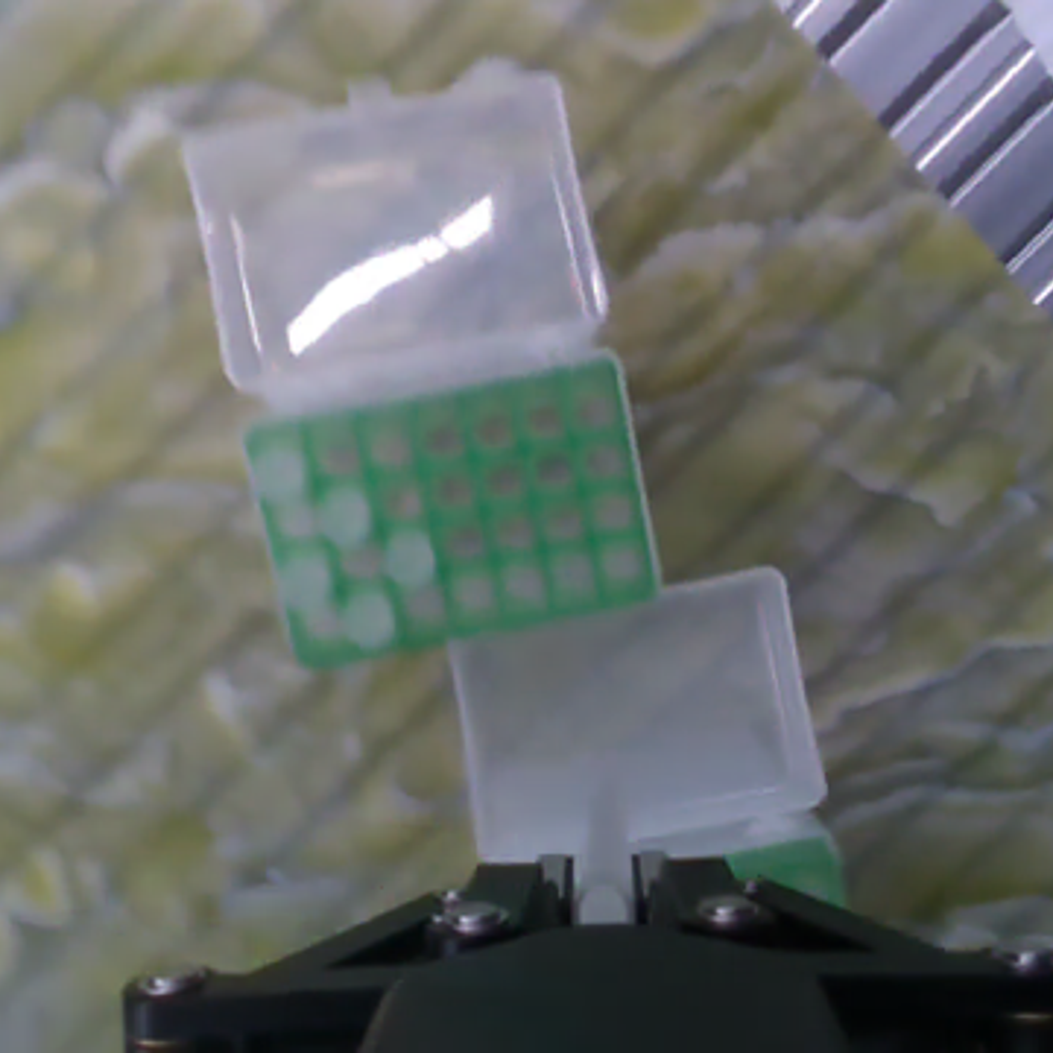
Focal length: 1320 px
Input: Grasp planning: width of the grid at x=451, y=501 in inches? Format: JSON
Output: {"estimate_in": 3.1}
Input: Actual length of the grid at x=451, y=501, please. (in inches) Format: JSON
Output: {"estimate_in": 4.8}
